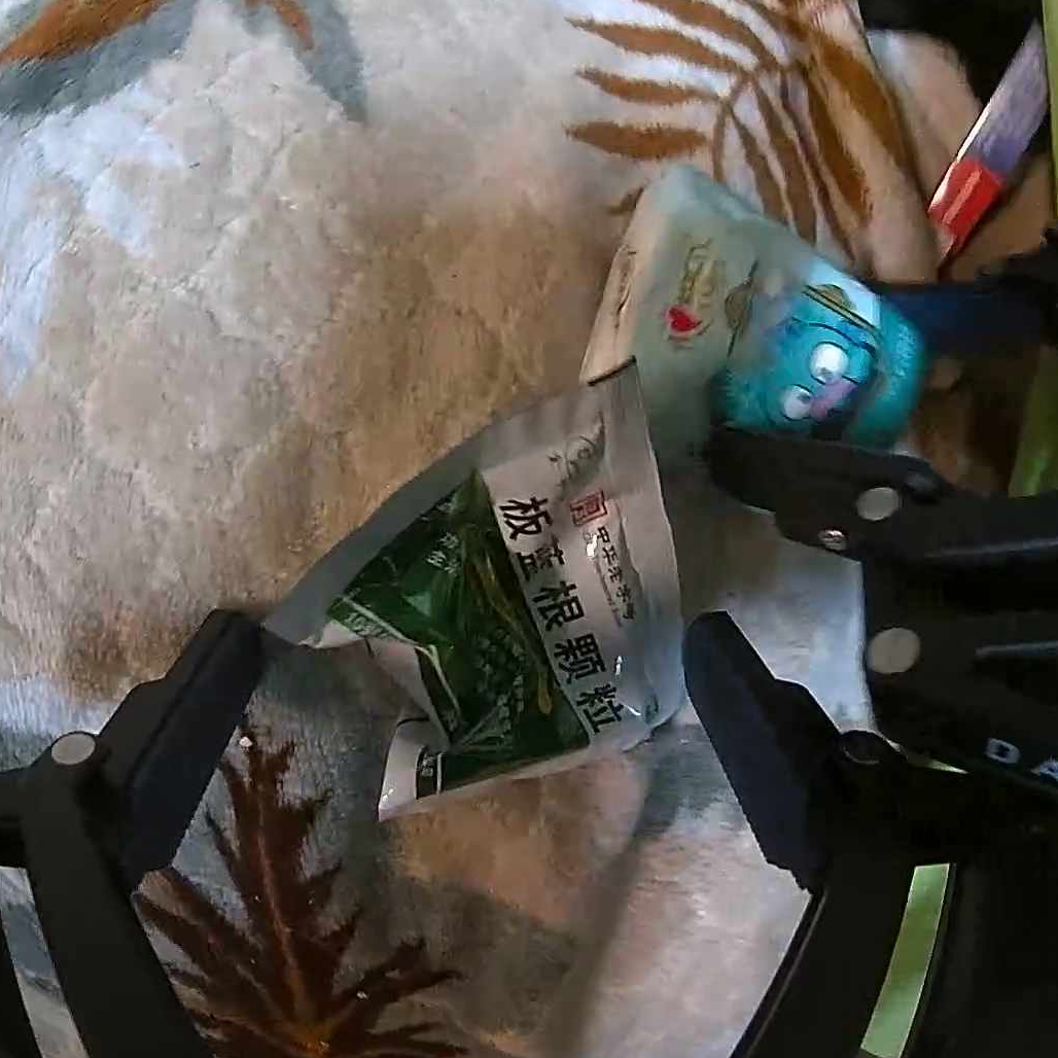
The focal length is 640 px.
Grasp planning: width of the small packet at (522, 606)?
5.2cm

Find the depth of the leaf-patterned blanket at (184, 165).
10.8cm

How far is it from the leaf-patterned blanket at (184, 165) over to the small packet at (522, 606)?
10.4cm

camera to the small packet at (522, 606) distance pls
9.9cm

